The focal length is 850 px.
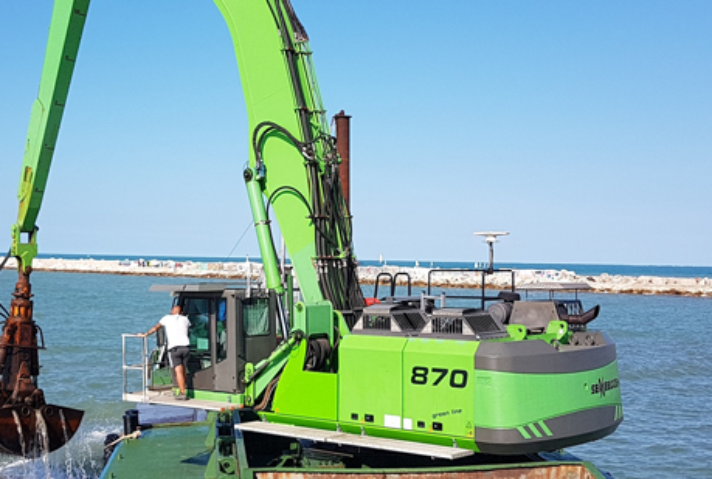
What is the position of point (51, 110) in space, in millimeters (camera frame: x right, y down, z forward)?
(-5155, -2177, 14014)

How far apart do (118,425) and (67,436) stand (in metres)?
7.43

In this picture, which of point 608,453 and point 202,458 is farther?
point 608,453

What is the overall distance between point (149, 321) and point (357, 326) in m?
40.3

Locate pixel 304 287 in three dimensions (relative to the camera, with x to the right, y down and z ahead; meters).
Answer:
(-0.68, 0.62, 11.04)

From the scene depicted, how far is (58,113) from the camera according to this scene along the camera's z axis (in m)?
14.2

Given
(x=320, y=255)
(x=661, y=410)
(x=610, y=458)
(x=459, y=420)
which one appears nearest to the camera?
(x=459, y=420)

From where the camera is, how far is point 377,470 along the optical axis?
9.45m

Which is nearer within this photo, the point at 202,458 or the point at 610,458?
the point at 202,458

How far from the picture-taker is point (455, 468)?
956 centimetres

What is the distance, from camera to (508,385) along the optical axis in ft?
29.8

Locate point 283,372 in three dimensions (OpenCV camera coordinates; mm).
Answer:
(-918, 1646, 10617)

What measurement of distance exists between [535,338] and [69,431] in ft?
27.8

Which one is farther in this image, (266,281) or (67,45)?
(67,45)

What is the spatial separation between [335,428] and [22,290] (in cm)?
638

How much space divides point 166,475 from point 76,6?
7738 millimetres

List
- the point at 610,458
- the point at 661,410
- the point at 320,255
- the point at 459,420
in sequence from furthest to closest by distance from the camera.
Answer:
1. the point at 661,410
2. the point at 610,458
3. the point at 320,255
4. the point at 459,420

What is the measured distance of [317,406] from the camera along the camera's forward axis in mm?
10419

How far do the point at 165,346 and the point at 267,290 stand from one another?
1653 millimetres

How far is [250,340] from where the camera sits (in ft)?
38.5

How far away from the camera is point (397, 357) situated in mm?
9761

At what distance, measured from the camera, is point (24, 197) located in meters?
14.4

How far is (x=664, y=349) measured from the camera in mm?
40467
